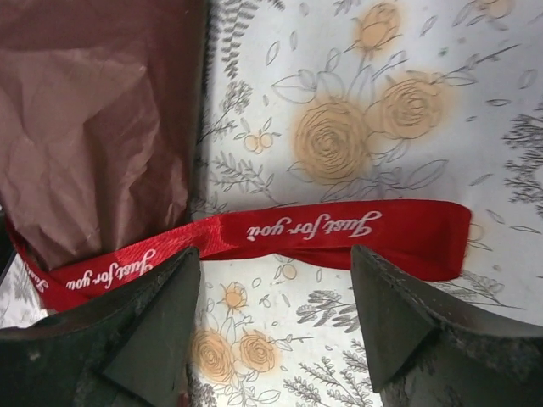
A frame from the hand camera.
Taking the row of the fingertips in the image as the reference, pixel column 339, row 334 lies below it.
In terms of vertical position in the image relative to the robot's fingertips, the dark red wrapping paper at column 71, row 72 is further up.
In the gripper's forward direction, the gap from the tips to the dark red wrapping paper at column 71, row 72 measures 9 cm.
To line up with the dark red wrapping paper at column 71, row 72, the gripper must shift left.
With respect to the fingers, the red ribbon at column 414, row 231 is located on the right.
